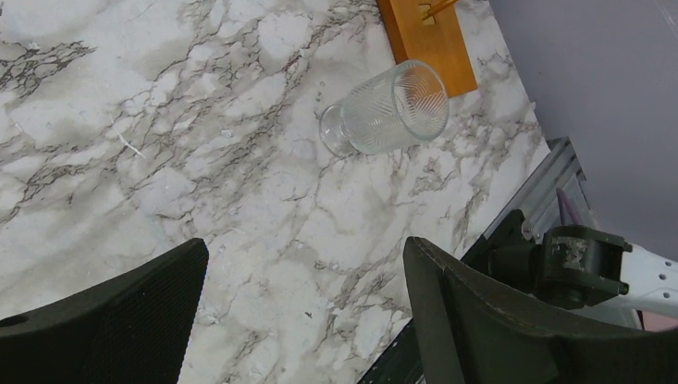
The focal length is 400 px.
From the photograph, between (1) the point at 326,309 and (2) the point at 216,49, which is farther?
(1) the point at 326,309

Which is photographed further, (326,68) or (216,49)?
(326,68)

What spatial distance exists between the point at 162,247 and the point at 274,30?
9.04 inches

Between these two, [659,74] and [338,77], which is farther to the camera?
[659,74]

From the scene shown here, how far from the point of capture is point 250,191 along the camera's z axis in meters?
0.356

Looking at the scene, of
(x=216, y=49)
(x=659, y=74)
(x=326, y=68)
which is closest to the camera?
(x=216, y=49)

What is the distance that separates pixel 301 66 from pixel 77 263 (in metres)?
0.264

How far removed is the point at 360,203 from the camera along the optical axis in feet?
1.410

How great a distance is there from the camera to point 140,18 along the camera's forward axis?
315 millimetres

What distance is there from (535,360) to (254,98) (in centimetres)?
34.4

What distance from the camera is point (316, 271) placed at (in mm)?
388

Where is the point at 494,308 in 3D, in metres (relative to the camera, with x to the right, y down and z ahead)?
(0.031, 0.024, 0.082)

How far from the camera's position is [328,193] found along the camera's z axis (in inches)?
16.01

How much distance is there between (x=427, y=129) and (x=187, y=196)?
0.205 m

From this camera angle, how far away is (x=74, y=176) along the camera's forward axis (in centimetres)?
27.6

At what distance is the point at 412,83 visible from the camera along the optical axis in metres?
0.334

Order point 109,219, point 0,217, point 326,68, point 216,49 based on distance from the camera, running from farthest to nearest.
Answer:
point 326,68
point 216,49
point 109,219
point 0,217

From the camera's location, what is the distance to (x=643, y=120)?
0.617 meters

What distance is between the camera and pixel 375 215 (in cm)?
44.1

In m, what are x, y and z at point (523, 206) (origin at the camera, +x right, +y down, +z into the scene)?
(0.278, 0.022, 0.613)

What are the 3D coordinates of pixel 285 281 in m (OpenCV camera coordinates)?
(-0.050, 0.083, 0.367)

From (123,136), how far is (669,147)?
0.729 m

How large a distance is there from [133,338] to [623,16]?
0.704 meters
